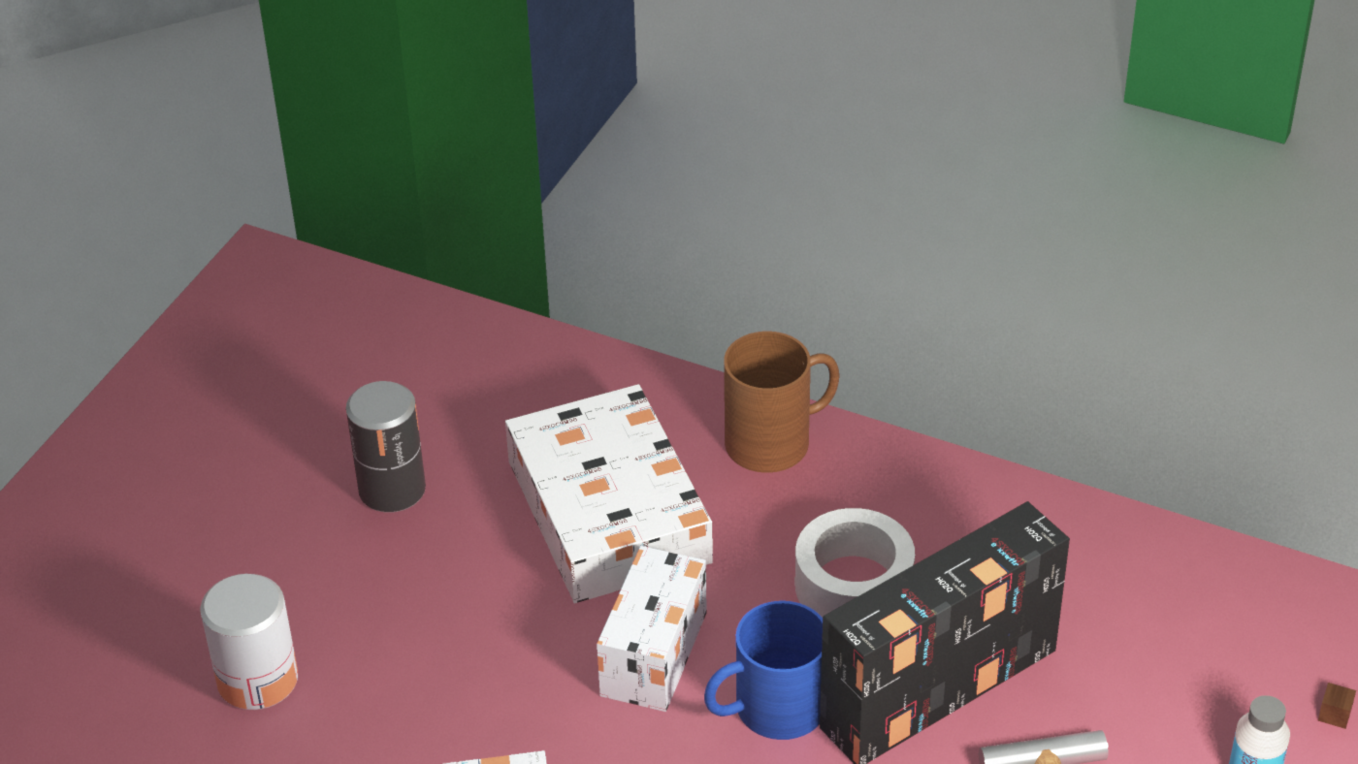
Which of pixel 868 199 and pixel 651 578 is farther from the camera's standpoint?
pixel 868 199

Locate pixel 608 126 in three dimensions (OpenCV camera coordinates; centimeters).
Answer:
(-11.8, -43.0, 433.0)

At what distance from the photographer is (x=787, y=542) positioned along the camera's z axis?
8.120ft

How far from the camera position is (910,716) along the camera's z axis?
7.470 ft

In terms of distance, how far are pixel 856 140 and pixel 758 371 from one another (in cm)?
179.0

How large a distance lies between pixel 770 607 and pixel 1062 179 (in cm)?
205.5

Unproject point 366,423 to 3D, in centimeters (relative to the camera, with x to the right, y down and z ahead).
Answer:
(-29.5, 3.9, 243.1)

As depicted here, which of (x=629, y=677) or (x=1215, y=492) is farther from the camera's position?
(x=1215, y=492)

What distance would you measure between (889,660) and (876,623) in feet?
0.113

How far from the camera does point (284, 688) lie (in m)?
2.334

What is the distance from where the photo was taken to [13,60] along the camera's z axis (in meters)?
4.483

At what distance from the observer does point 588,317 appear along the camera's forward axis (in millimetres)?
3986

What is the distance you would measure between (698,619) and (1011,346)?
1.635 meters

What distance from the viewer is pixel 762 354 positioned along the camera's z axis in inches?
100.12

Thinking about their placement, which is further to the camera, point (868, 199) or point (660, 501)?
point (868, 199)

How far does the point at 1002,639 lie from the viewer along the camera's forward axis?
229.7 cm

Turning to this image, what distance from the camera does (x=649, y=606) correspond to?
91.33 inches
